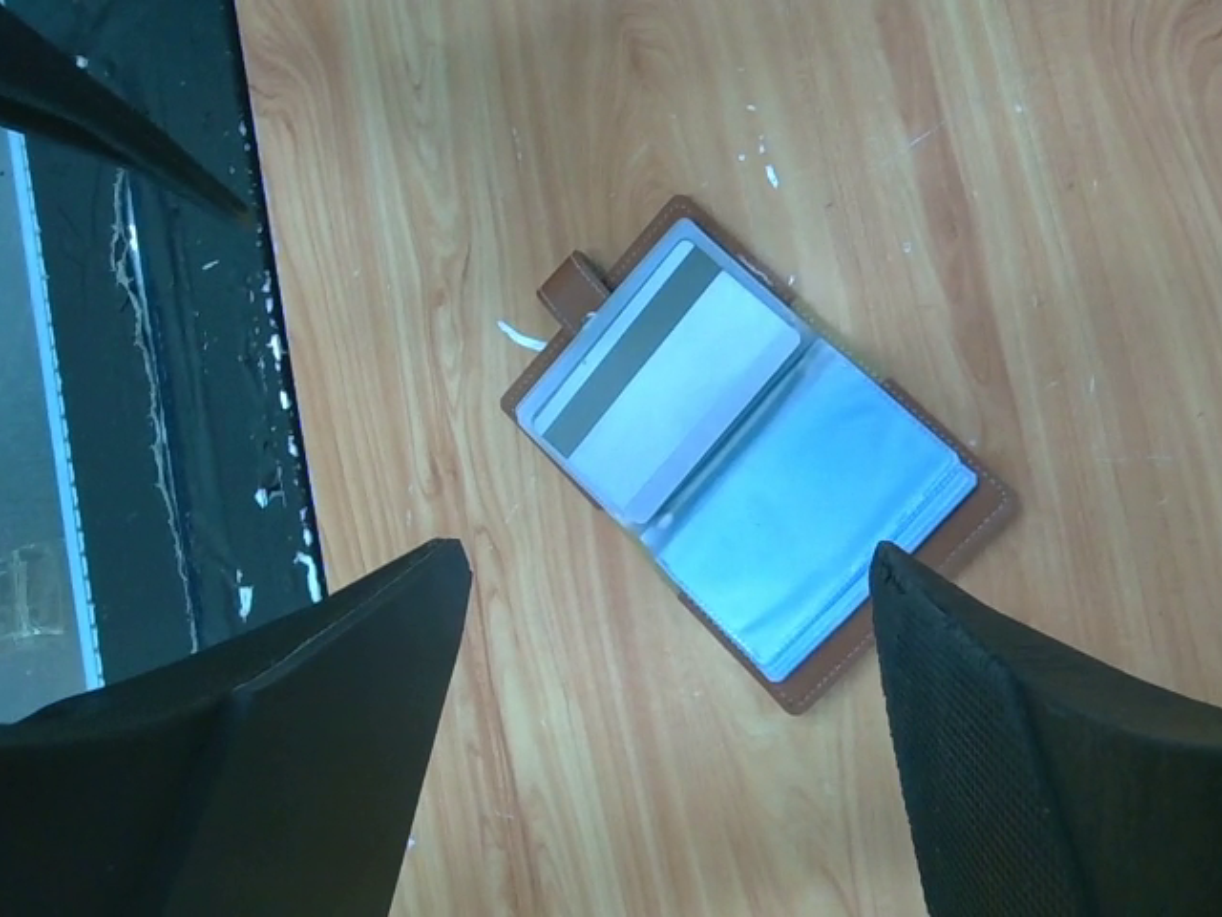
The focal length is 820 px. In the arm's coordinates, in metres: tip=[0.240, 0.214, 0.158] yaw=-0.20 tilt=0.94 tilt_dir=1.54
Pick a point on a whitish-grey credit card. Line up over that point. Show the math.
Whitish-grey credit card: pixel (690, 339)
Where the gripper would land: (761, 534)
Error right in the image ≈ -0.024 m
Error up in the image ≈ 0.067 m
Image right, in the arm's axes = (cos(yaw), sin(yaw)) = (cos(-0.20), sin(-0.20)) = (0.980, -0.199)
Image up, in the arm's axes = (-sin(yaw), cos(yaw)) = (0.199, 0.980)
Move = error right × image right + error up × image up = -0.024 × (0.980, -0.199) + 0.067 × (0.199, 0.980) = (-0.010, 0.070) m
Target = tip + move = (0.240, 0.214) + (-0.010, 0.070) = (0.230, 0.284) m
Distance to move = √((-0.010)² + 0.070²) = 0.071 m
Lined up already (within 0.02 m)? 0.071 ≥ 0.02, so no
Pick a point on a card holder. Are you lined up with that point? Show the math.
Card holder: pixel (747, 533)
Where the gripper would land: (761, 534)
Error right in the image ≈ -0.004 m
Error up in the image ≈ 0.000 m
Image right, in the arm's axes = (cos(yaw), sin(yaw)) = (cos(-0.20), sin(-0.20)) = (0.980, -0.199)
Image up, in the arm's axes = (-sin(yaw), cos(yaw)) = (0.199, 0.980)
Move = error right × image right + error up × image up = -0.004 × (0.980, -0.199) + 0.000 × (0.199, 0.980) = (-0.004, 0.001) m
Target = tip + move = (0.240, 0.214) + (-0.004, 0.001) = (0.236, 0.215) m
Distance to move = √((-0.004)² + 0.001²) = 0.004 m
Lined up (within 0.02 m)? 0.004 < 0.02, so yes
